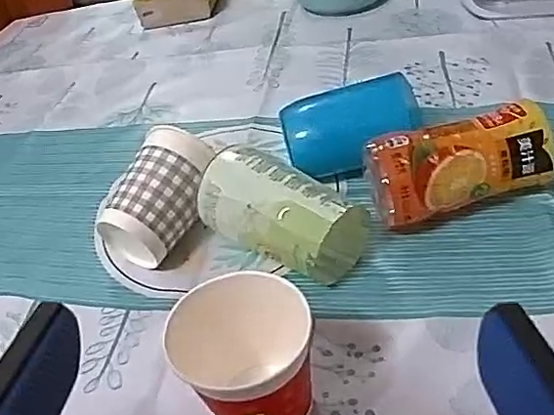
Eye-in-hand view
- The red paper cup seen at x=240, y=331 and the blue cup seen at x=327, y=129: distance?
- about 195 mm
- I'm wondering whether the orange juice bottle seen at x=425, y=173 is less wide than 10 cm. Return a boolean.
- true
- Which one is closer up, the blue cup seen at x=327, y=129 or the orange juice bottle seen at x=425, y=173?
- the orange juice bottle
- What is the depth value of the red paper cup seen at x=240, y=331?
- about 280 mm
